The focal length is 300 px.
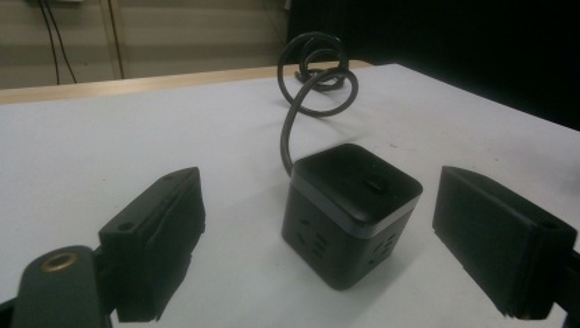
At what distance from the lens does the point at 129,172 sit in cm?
22.9

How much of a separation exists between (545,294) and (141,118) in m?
0.319

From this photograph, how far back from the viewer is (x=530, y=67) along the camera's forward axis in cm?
64.4

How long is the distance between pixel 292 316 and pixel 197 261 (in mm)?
63

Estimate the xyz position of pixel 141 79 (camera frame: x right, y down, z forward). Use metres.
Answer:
(-0.213, -0.121, 0.424)

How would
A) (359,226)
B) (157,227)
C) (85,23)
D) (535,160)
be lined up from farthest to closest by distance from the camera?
(85,23), (535,160), (359,226), (157,227)

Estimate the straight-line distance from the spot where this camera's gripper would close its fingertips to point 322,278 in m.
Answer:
0.087

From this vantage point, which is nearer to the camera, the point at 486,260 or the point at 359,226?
the point at 486,260

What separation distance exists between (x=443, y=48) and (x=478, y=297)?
82.9 centimetres

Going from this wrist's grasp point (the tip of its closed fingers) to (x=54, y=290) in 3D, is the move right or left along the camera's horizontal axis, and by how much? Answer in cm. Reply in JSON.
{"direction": "left", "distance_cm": 4.9}

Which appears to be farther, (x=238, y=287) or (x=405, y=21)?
(x=405, y=21)

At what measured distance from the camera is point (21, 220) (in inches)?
7.09

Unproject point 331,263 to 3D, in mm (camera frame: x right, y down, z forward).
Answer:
(23, 55, 165)

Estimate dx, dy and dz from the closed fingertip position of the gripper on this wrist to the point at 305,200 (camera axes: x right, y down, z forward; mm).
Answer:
(-1, 13, 52)

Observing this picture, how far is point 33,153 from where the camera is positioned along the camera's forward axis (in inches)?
9.06

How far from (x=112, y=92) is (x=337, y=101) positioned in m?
0.294

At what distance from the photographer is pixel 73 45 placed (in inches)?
45.13

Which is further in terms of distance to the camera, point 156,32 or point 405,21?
point 156,32

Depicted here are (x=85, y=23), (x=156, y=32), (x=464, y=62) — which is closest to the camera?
(x=464, y=62)

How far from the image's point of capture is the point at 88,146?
0.247 metres

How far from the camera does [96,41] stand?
1.186 meters

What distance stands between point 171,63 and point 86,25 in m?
0.355

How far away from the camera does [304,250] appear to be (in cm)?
18.1

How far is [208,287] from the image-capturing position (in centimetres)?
16.2

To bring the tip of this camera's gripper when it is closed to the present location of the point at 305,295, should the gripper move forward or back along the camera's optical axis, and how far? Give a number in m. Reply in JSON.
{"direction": "forward", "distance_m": 0.053}

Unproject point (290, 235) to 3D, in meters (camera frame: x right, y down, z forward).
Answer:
(0.000, 0.045, 0.188)

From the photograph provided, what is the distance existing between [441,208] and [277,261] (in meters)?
0.115
